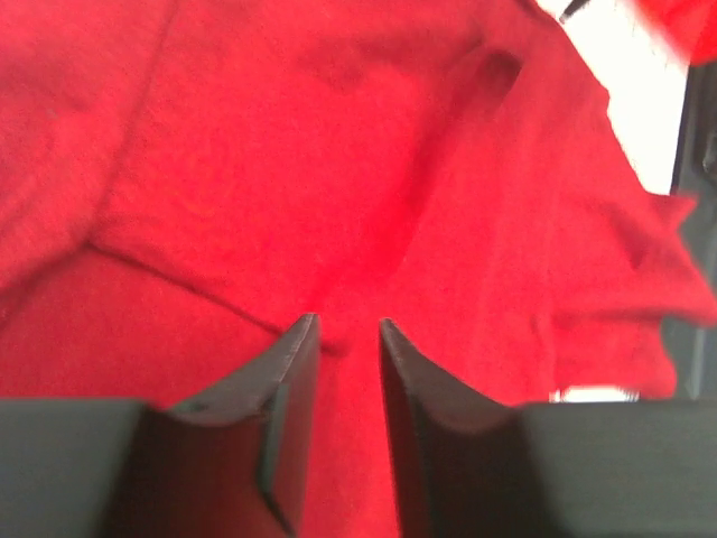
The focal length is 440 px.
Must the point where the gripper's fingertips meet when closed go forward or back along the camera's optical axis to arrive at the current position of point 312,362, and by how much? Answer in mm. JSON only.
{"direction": "back", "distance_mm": 49}

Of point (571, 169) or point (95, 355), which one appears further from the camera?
point (571, 169)

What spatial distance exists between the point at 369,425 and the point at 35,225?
5.77 inches

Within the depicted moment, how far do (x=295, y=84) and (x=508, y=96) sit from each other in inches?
5.25

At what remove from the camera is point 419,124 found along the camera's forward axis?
0.725 ft

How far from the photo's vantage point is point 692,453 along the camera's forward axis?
0.102 feet

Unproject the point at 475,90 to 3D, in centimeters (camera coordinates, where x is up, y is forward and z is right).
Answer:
(10.1, 24.1, 7.0)

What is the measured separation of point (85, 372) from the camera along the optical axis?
0.146 metres

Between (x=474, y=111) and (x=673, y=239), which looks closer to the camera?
(x=474, y=111)

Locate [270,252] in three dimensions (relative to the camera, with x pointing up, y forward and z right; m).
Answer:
(0.008, 0.179, -0.032)

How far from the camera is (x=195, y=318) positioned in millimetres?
164

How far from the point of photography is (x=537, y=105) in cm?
26.5

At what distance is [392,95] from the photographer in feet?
0.704

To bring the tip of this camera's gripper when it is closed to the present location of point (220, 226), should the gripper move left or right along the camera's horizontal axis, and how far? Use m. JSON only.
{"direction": "left", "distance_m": 0.049}

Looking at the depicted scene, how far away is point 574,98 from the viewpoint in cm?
28.4

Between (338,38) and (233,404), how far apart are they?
0.598 feet

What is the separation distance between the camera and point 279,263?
0.181 m

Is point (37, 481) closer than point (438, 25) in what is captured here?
Yes

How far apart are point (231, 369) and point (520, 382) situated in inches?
6.10

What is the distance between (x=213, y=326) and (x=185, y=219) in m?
0.042

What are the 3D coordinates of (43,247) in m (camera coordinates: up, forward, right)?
(0.009, 0.143, -0.101)

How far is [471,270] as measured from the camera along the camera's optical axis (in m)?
0.227

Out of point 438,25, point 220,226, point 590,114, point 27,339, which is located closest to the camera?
point 27,339

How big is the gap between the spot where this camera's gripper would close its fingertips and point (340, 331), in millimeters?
41

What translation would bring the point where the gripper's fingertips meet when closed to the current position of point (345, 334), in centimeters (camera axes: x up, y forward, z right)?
(-0.9, 4.1, 0.0)

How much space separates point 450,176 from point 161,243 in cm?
14.5

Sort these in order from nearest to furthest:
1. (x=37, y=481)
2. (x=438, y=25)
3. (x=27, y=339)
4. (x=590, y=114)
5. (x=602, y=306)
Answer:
(x=37, y=481) < (x=27, y=339) < (x=438, y=25) < (x=602, y=306) < (x=590, y=114)
